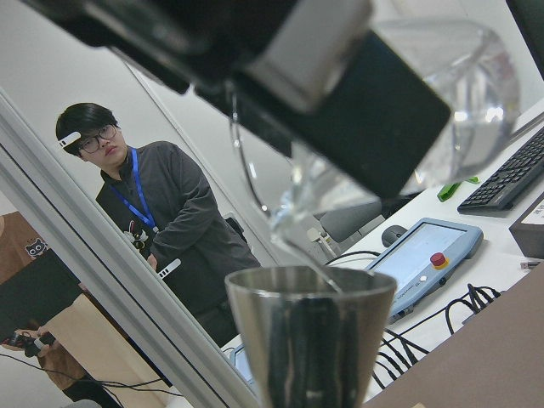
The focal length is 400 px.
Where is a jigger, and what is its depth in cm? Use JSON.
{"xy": [310, 335], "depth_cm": 27.1}
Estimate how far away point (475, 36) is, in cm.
20.1
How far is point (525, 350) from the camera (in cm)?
45.8
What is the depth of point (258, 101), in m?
0.09
